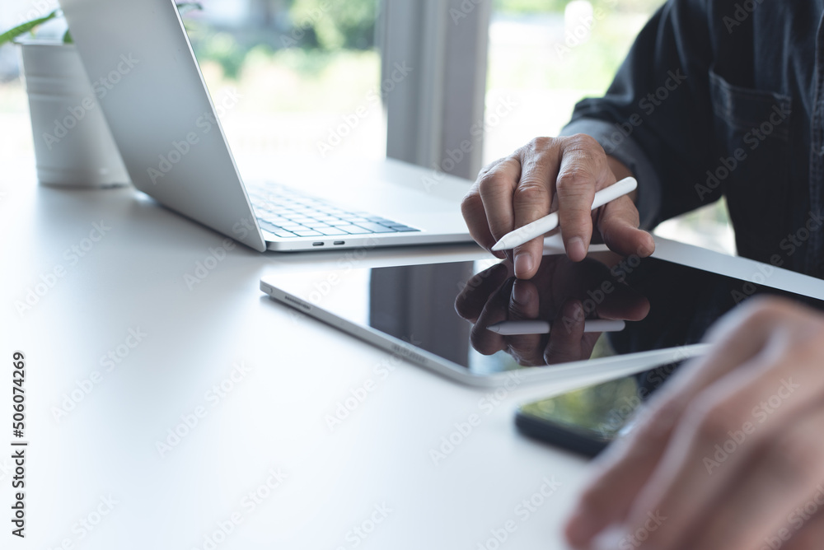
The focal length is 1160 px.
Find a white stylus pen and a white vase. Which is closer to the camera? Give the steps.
White stylus pen: at (553, 217), depth ≈ 98.1 cm
White vase: at (67, 119), depth ≈ 133.9 cm
Comparison: 98.1 < 133.9
Closer: white stylus pen
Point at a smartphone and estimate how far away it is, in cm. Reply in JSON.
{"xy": [584, 416], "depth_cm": 70.1}
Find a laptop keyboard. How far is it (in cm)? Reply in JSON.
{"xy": [313, 215], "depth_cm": 116.3}
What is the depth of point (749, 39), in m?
1.412
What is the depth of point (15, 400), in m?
0.734
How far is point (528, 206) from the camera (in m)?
1.011
